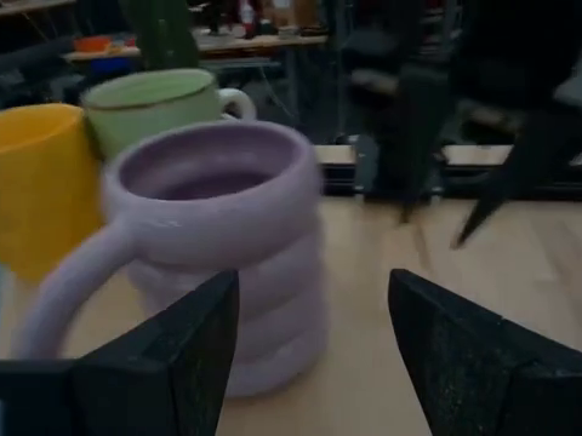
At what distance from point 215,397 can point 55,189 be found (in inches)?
7.78

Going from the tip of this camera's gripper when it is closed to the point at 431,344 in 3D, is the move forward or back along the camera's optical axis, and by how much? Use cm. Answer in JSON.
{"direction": "back", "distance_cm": 2.6}

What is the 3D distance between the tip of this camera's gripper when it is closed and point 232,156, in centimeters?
11.4

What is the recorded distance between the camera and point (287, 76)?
3.165 meters

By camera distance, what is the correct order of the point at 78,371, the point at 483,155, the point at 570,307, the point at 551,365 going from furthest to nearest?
the point at 483,155 > the point at 570,307 > the point at 551,365 > the point at 78,371

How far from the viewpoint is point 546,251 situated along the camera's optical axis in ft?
1.511

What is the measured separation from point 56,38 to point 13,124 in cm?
389.5

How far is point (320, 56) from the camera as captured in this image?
3.026 meters

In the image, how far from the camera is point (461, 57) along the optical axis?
0.706 feet

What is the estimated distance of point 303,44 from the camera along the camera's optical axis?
2.552 m

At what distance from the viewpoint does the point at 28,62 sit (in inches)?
124.41

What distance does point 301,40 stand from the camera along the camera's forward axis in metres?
2.543

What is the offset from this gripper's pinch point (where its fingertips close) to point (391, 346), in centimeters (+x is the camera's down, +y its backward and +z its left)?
(10.0, -25.6, -8.5)

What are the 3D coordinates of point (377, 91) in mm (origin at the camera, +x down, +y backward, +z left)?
(-82, -256, -56)

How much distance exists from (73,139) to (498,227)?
1.597 ft

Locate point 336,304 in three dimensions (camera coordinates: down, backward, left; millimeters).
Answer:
(92, -416, -48)

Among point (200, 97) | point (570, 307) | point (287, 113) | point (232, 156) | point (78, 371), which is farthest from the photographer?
point (287, 113)

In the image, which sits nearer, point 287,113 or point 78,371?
point 78,371

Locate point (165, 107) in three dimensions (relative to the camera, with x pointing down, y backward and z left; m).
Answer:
(-0.065, -0.230, 0.074)

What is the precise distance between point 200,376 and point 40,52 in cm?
396.9

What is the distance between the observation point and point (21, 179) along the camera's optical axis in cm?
21.3

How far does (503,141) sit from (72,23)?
4.022 m

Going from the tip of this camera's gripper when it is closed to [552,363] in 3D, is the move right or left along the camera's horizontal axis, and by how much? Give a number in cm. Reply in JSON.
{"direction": "right", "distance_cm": 3.1}

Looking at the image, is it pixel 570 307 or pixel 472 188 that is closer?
pixel 570 307

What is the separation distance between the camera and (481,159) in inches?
25.33

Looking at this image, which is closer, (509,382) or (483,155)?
(509,382)

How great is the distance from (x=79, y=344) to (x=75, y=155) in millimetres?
110
